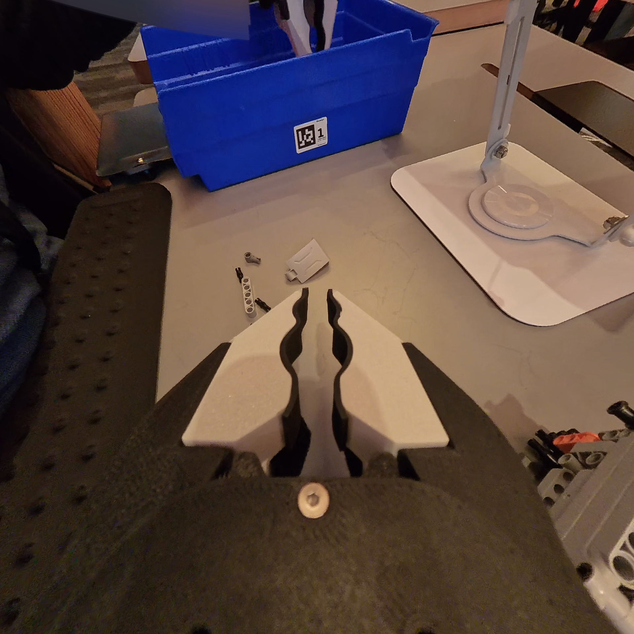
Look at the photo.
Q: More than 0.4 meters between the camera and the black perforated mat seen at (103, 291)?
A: no
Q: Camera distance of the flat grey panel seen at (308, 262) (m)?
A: 0.236
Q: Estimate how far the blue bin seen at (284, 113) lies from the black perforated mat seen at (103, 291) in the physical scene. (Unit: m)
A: 0.246
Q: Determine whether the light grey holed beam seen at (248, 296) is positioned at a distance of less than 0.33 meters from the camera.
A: yes
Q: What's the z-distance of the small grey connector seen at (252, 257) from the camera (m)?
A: 0.252
